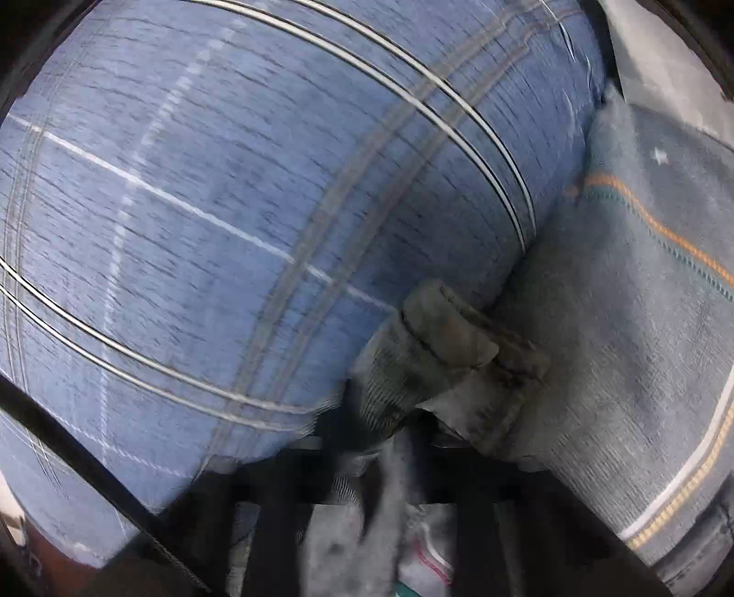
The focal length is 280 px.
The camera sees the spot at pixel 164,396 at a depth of 10 cm.
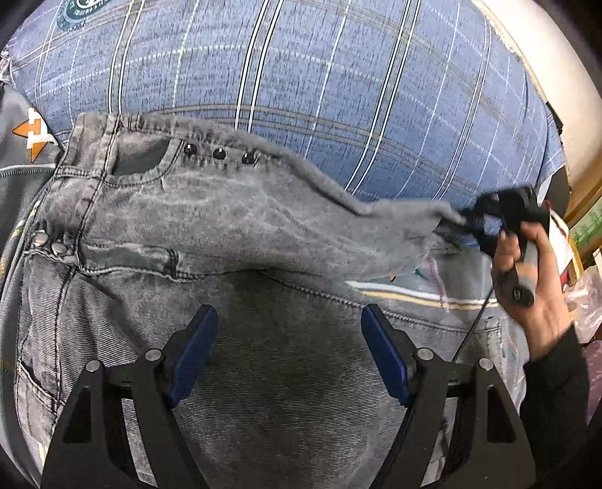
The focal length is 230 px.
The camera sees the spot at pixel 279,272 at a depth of 18 cm.
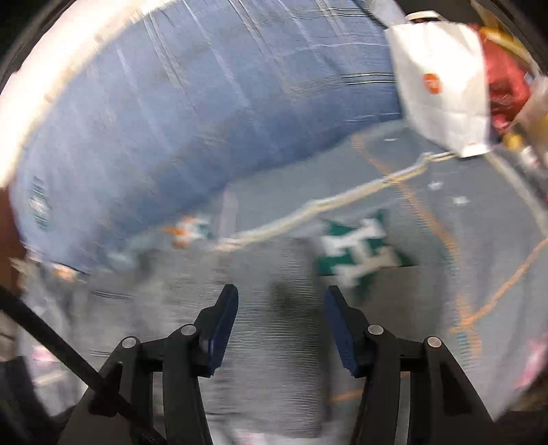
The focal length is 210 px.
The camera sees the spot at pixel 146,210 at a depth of 38 cm.
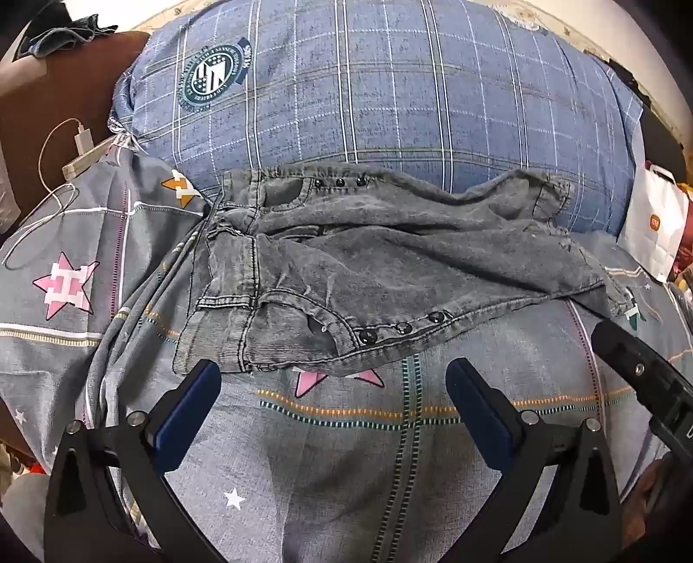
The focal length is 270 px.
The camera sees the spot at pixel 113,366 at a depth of 17 cm.
